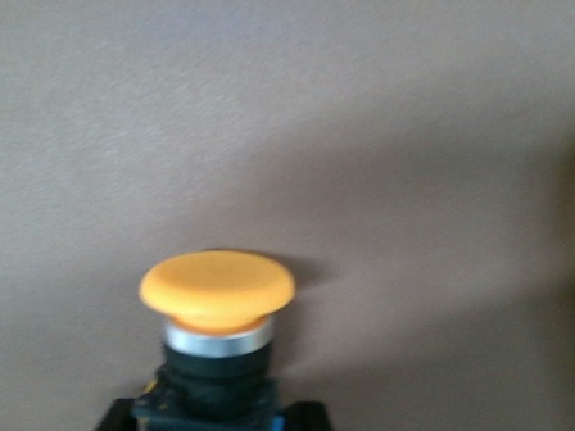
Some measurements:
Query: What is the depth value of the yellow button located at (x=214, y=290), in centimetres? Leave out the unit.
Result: 11.7
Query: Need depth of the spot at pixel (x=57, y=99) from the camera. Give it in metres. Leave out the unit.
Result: 0.144
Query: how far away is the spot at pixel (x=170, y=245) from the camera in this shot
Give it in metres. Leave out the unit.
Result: 0.148
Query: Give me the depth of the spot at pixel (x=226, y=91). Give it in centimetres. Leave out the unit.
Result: 13.9
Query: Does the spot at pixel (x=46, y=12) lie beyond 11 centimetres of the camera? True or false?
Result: true
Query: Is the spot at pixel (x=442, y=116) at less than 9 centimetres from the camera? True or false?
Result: false
